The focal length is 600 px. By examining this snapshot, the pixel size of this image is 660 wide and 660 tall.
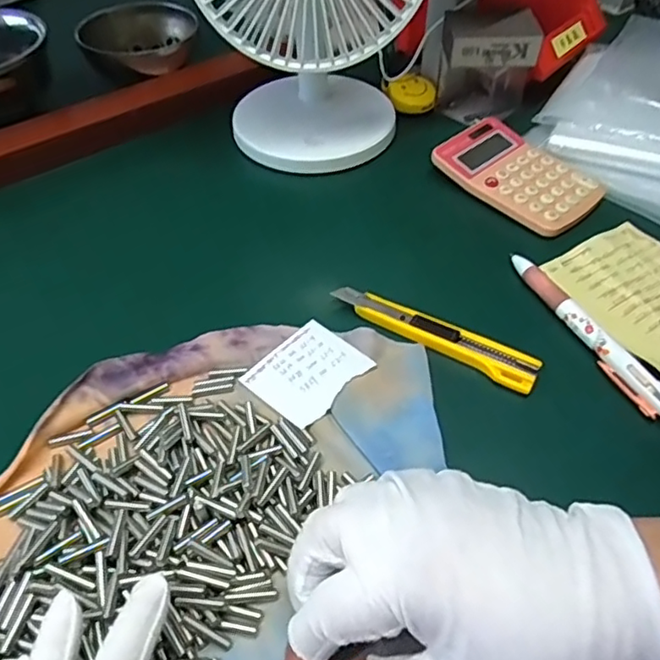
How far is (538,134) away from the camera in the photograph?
1.608ft

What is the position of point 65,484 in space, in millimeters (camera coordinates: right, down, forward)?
(-131, 77, 297)

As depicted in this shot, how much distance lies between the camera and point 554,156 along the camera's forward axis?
1.540ft

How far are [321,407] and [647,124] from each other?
13.39 inches

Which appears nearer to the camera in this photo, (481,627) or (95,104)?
(481,627)

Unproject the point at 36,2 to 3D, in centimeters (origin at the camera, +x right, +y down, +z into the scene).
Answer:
(-35.6, -39.8, 72.6)

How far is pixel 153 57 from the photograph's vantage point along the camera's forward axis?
0.536 meters

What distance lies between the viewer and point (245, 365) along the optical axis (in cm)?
34.5

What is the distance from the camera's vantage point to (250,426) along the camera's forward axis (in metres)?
0.318

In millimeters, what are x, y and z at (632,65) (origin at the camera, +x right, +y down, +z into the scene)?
(242, -212, 480)

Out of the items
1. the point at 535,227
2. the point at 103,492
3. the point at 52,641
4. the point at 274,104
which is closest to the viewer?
the point at 52,641

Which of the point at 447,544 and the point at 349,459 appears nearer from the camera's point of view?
the point at 447,544

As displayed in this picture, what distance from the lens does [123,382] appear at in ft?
1.079

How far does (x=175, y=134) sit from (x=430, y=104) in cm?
22.1

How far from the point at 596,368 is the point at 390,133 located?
26.1cm

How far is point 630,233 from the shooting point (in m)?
0.419

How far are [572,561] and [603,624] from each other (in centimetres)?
2.1

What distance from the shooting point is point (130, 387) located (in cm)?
33.0

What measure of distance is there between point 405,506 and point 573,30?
0.502 metres

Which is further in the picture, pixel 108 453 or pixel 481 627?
pixel 108 453

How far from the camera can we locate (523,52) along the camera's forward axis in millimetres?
456

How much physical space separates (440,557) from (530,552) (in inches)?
1.25

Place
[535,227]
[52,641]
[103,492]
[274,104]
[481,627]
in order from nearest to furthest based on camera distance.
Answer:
[481,627] → [52,641] → [103,492] → [535,227] → [274,104]
